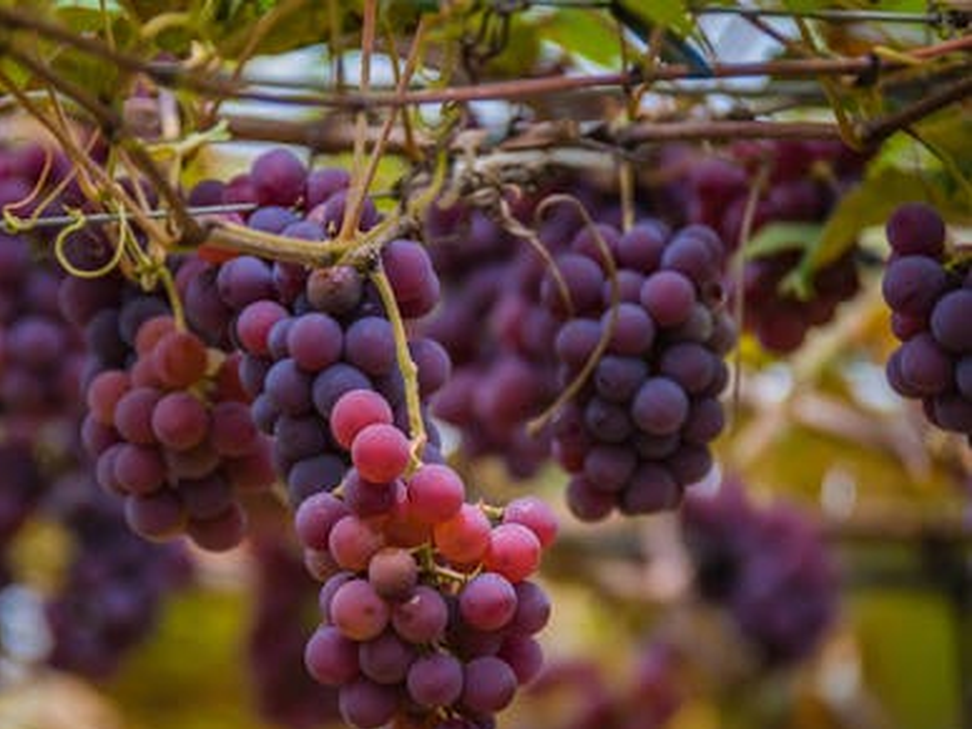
the grape stem at (403, 355) z distance from camera (inches)	40.7
the grape stem at (403, 355) longest dimension (inches)	2.8
depth to the hanging grape bunch at (423, 599) (inches)	39.2
width across the grape stem at (403, 355) (inches)	0.2
